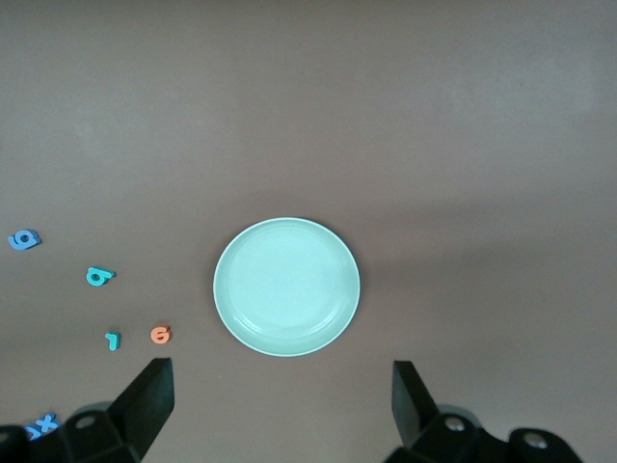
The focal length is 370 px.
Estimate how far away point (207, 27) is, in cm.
46.2
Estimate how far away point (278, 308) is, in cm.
53.3
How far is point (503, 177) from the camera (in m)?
0.516
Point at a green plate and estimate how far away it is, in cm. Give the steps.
Position in the image: (287, 286)
Edge pixels: (213, 286), (361, 286)
Span in the image = 361 - 213 = 148 px
Actual span: about 20.1 cm
Distance = focal length * actual span / span in the image = 370 * 20.1 / 148 = 50.3 cm
